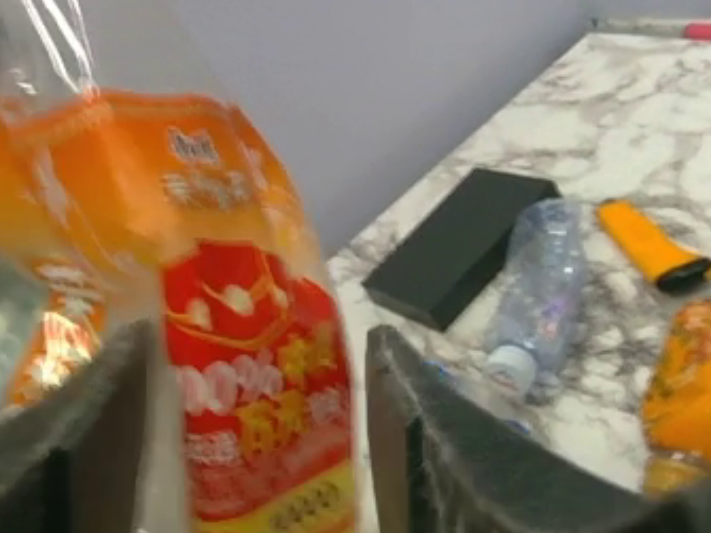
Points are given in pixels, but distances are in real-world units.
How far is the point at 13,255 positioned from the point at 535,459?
11.6cm

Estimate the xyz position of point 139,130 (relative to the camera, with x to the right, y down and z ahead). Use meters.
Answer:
(-0.038, -0.024, 0.144)

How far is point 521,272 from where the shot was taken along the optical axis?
2.104ft

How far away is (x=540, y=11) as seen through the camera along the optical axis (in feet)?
3.071

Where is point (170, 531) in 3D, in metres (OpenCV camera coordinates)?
(-0.031, 0.045, 0.141)

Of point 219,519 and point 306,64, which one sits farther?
point 306,64

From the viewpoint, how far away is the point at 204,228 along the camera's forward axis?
0.142 m

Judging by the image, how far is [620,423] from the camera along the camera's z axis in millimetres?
527

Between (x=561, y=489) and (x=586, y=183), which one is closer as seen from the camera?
(x=561, y=489)

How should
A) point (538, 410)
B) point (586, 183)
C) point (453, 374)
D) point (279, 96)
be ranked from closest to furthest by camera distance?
1. point (538, 410)
2. point (453, 374)
3. point (586, 183)
4. point (279, 96)

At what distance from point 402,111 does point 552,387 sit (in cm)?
40.6

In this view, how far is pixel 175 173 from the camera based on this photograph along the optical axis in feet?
0.470

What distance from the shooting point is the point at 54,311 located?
0.521ft

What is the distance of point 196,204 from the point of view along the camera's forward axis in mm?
143

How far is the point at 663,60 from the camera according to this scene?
79.7 centimetres

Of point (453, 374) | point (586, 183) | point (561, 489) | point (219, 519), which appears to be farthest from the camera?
point (586, 183)

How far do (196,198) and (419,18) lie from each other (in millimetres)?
770

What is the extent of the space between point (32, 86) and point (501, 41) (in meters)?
0.830

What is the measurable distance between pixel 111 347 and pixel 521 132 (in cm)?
75.1

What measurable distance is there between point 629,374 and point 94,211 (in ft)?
1.539

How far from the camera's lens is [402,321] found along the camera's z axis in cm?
71.2

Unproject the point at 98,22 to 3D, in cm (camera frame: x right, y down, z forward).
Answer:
(-4.9, -4.6, 15.3)
